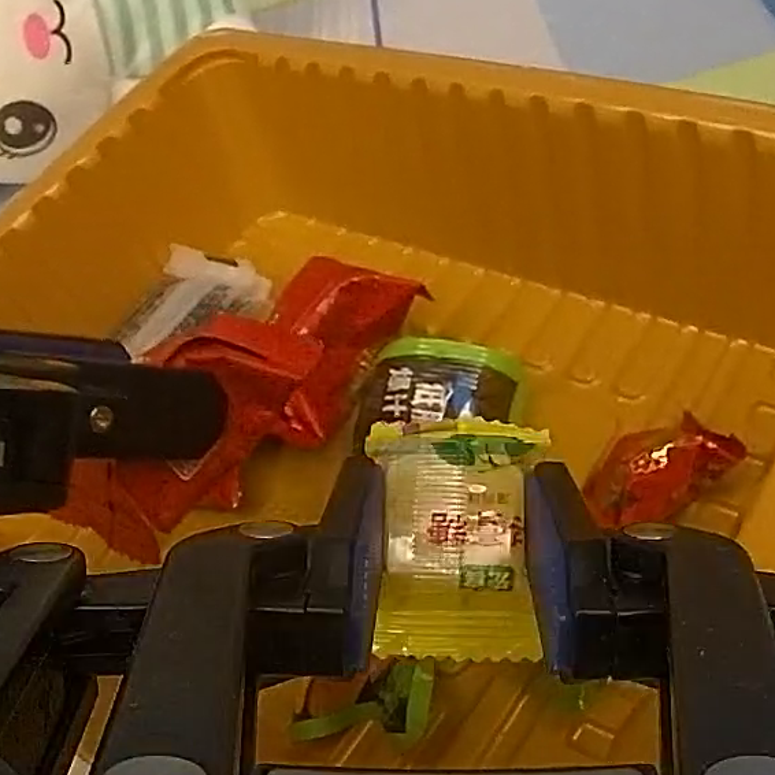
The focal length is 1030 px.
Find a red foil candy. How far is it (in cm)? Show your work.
Location: (649, 477)
Edges: (630, 434), (687, 503)
Apparent span = √((687 - 630)² + (503 - 434)²) = 89 px
True span ≈ 2.2 cm
Distance = focal length · true span / apparent span = 1030 · 2.2 / 89 = 25.5 cm
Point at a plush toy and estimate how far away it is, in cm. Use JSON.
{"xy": [33, 25], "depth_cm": 41.9}
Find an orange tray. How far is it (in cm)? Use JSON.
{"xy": [672, 253], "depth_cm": 28.5}
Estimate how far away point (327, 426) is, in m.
0.289
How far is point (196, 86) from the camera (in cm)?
36.9
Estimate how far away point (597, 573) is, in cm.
9.8
